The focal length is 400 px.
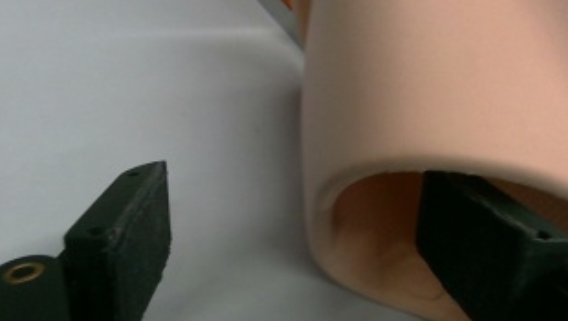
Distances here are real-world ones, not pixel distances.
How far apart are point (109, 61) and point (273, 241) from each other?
108mm

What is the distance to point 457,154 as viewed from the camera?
7.3 cm

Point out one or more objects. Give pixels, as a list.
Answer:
- strap (458, 79)

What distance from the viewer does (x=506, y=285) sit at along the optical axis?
0.070 meters

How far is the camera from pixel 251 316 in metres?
0.119

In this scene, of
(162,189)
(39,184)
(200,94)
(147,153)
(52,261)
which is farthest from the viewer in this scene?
(200,94)

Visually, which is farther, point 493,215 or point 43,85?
point 43,85

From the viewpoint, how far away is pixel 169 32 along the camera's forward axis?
201mm

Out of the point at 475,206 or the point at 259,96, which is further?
the point at 259,96

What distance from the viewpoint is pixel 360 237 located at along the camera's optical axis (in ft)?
0.449

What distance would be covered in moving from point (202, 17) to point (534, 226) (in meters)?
0.196

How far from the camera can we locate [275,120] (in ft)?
0.599

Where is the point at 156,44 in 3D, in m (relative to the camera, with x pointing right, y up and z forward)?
(-0.062, 0.056, 0.190)

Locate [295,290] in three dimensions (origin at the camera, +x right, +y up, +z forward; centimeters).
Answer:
(0.4, -4.2, 12.9)

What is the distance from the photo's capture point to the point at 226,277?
0.407ft

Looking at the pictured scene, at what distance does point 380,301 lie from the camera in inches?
5.33

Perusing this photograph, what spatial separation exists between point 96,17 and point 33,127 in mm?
79
